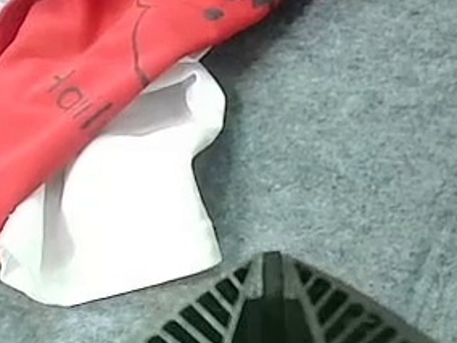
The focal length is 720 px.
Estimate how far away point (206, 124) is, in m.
0.34
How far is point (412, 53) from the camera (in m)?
0.36
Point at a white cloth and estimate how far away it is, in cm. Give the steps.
Pixel: (119, 224)
Endpoints: (84, 150), (196, 272)
Size in the image = √((196 − 84)² + (272 − 150)²) = 166 px
True size ≈ 7.7 cm
Depth = focal length × true size / size in the image = 720 × 7.7 / 166 = 33.4 cm
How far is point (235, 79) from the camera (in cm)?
37.5
